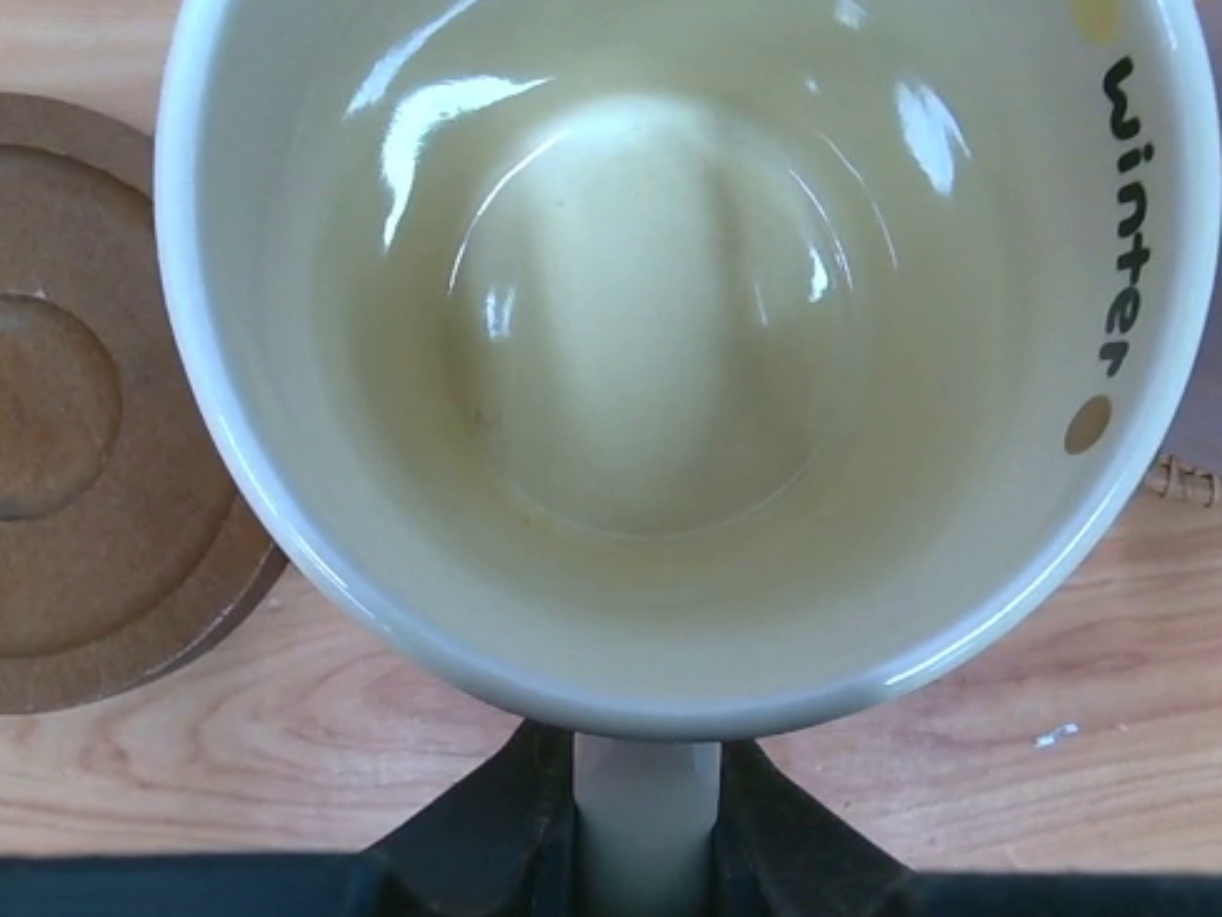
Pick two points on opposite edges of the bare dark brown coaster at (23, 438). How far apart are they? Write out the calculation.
True span ≈ 10.7 cm
Edges: (58, 103), (58, 708)
Span in pixels = 708 - 103 = 605 px
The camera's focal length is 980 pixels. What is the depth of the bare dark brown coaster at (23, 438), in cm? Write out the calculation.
Depth = focal length * true span / span in pixels = 980 * 10.7 / 605 = 17.3 cm
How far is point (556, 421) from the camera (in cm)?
13.0
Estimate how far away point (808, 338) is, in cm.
12.9
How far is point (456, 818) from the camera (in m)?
0.090
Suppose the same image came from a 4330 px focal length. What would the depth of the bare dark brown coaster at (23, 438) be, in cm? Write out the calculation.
Depth = focal length * true span / span in pixels = 4330 * 10.7 / 605 = 76.6 cm
